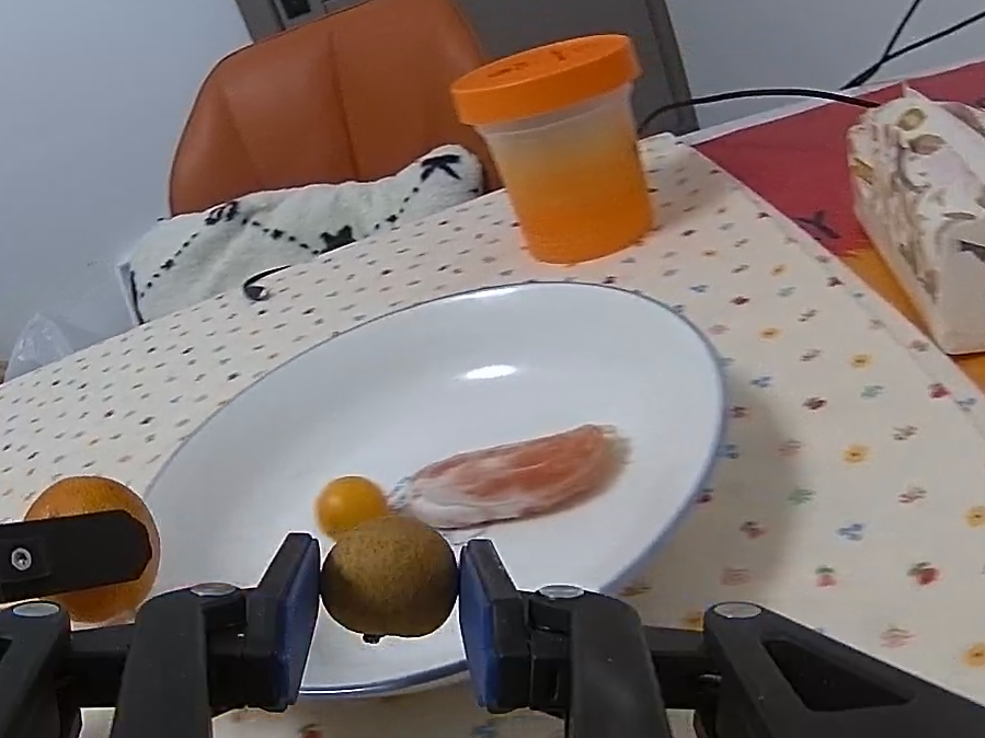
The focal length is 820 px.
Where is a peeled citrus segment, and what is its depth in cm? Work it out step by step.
Location: (520, 475)
Edges: (394, 508), (628, 455)
Size in pixels = sqrt((628 - 394)^2 + (508 - 455)^2) = 240 px
Physical size ≈ 8.0 cm
Depth = focal length * physical size / size in pixels = 820 * 8.0 / 240 = 27.3 cm
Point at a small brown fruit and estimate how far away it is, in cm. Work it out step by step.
Location: (388, 576)
Edges: (383, 516), (395, 637)
Size in pixels = sqrt((395 - 383)^2 + (637 - 516)^2) = 122 px
Physical size ≈ 2.0 cm
Depth = focal length * physical size / size in pixels = 820 * 2.0 / 122 = 13.4 cm
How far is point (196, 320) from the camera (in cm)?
57.7
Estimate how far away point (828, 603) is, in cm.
18.9
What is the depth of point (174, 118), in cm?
170.2
